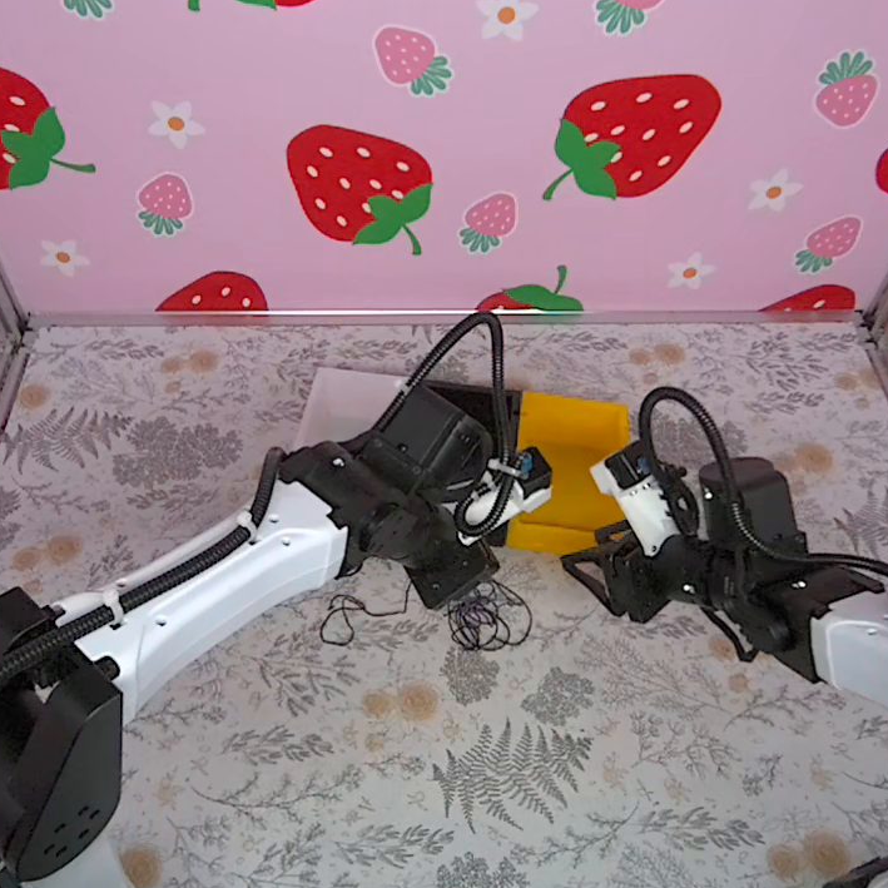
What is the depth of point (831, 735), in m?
0.88
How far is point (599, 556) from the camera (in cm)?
79.7
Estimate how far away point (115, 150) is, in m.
1.08
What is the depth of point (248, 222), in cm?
115.7
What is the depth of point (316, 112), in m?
1.04
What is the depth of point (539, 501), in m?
0.76
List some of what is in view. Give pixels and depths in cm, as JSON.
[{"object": "thin cable in white bin", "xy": [336, 628], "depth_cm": 95.3}, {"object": "white plastic bin", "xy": [346, 398], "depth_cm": 108.4}]
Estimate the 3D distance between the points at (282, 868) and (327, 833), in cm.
4.8
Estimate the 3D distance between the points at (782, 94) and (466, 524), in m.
0.66
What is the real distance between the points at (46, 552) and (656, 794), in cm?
68.0
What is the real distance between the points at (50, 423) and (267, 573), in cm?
69.1
